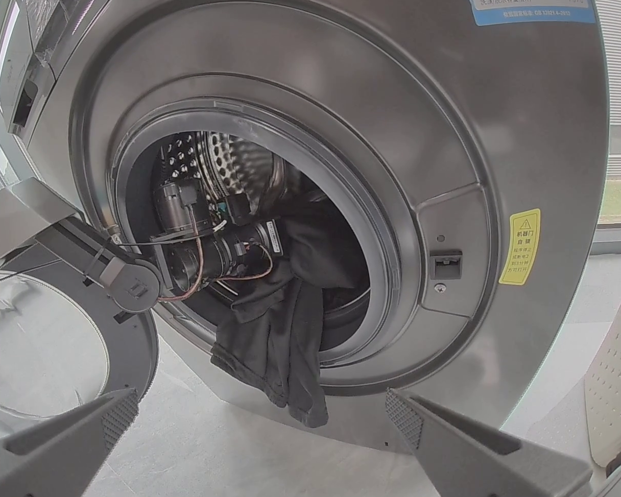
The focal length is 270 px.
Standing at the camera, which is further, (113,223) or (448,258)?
(113,223)

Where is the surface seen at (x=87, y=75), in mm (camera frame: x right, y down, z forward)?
(-180, -153, 150)

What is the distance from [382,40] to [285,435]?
0.658 metres

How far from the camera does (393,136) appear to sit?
0.457 feet

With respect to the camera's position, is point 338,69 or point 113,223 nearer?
point 338,69

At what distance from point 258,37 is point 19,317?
41.5cm

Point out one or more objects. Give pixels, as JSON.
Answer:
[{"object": "black garment", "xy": [275, 348]}]

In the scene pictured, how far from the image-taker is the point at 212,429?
0.552 meters

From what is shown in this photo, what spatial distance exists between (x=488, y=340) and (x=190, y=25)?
0.306m

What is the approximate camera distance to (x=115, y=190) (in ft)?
0.776

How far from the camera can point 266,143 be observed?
0.529 feet

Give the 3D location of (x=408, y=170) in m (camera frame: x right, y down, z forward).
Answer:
(0.057, -0.044, 0.149)

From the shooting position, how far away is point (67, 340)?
257 mm

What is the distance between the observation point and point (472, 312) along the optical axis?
0.187 metres

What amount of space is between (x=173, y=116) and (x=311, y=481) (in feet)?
2.037

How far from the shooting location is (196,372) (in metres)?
0.517

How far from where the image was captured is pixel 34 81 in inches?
6.14
